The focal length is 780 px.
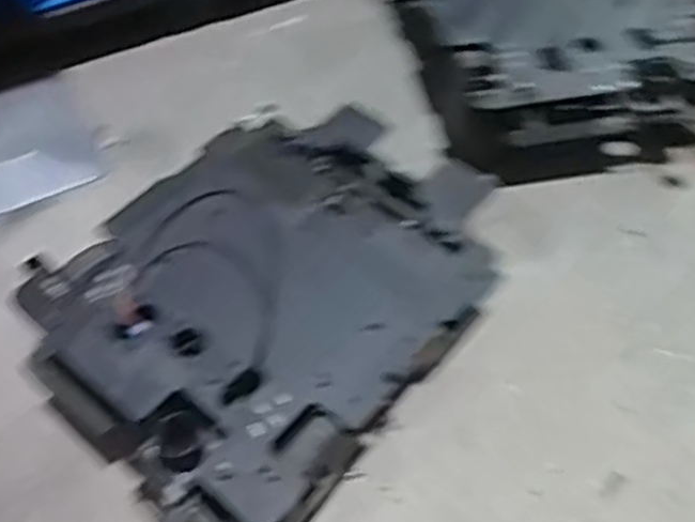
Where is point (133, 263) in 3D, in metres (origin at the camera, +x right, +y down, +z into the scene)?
(-0.266, 0.003, 0.954)

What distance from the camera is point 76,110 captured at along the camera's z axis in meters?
1.30

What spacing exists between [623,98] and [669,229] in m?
0.21

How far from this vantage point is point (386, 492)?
0.97 m

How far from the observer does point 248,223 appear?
3.194ft

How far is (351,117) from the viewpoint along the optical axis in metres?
1.14

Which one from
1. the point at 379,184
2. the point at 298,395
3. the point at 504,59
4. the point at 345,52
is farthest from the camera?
the point at 345,52

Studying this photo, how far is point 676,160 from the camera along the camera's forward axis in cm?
132.1

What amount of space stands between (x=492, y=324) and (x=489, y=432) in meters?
0.15

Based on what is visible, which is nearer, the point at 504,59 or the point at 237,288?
the point at 237,288

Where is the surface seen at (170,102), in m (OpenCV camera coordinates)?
(-0.317, -0.285, 1.382)

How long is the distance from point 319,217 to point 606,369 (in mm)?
432

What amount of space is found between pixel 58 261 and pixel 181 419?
273mm

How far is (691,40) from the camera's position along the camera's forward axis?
4.061 ft

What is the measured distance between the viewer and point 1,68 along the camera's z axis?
4.331 ft

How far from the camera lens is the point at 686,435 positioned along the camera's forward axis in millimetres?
1015

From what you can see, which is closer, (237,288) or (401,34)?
(237,288)

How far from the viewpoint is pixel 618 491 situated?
98.4 centimetres

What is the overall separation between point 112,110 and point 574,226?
780mm

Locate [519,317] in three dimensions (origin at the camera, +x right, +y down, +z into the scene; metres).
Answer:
(0.232, 0.076, 1.083)

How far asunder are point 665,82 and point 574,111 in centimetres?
13.7

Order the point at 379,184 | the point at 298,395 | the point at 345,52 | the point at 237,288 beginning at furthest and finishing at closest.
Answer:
1. the point at 345,52
2. the point at 379,184
3. the point at 237,288
4. the point at 298,395

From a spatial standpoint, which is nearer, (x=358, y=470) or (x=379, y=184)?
(x=358, y=470)
